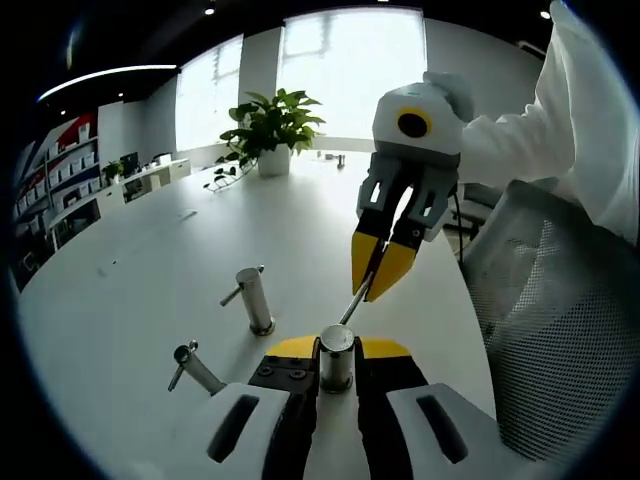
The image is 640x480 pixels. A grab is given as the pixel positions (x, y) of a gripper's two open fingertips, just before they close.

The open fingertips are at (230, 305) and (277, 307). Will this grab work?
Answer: Yes

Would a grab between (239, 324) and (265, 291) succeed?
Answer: No

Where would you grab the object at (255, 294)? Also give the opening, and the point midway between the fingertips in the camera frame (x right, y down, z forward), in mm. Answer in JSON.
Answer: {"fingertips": [[221, 309], [285, 302]], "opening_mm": 58, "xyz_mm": [-69, 53, 164]}

